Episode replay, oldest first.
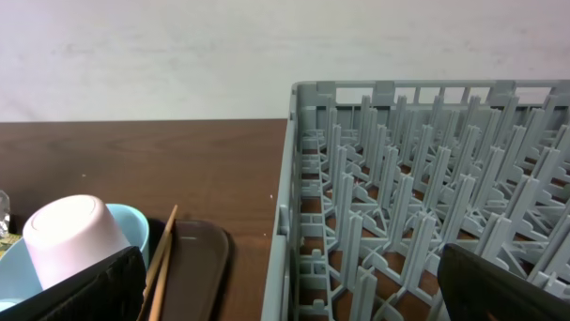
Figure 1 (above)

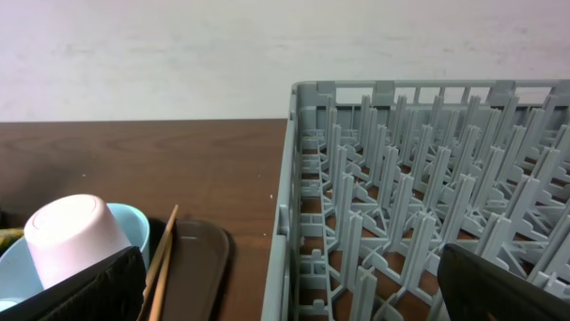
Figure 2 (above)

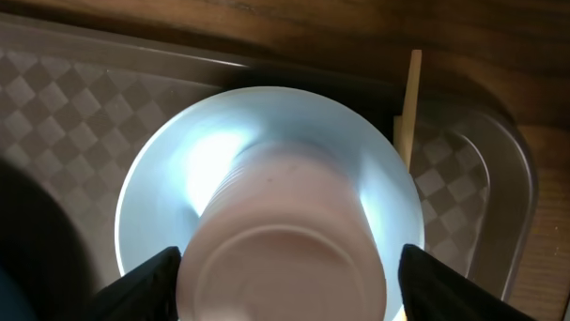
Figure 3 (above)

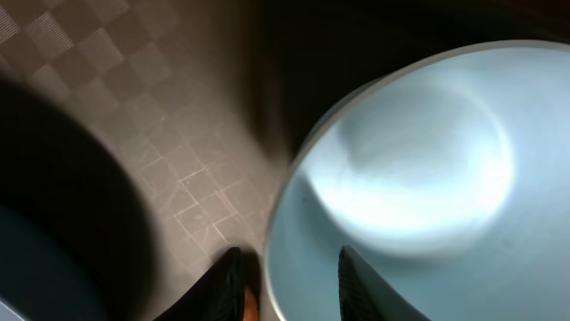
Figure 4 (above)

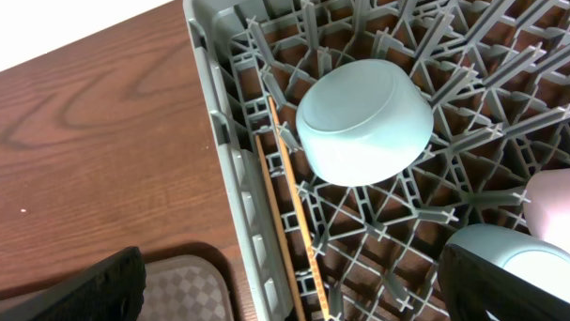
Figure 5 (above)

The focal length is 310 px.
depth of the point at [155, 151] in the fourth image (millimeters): 124
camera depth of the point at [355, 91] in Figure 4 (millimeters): 118
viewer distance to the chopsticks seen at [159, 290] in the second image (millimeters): 276
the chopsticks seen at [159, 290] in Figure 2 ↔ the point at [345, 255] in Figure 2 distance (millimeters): 171
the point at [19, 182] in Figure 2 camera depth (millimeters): 445
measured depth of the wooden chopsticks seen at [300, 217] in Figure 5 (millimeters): 316
